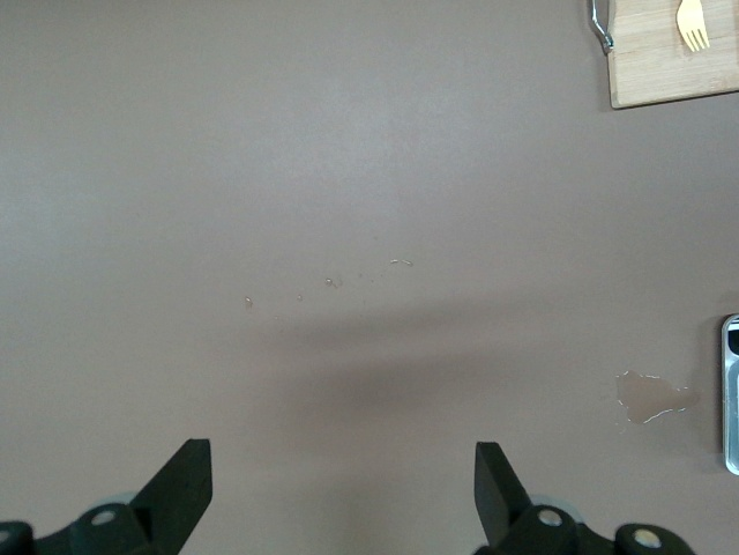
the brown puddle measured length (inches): 3
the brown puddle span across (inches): 2
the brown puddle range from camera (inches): 22
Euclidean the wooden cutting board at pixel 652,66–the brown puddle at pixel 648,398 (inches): 15
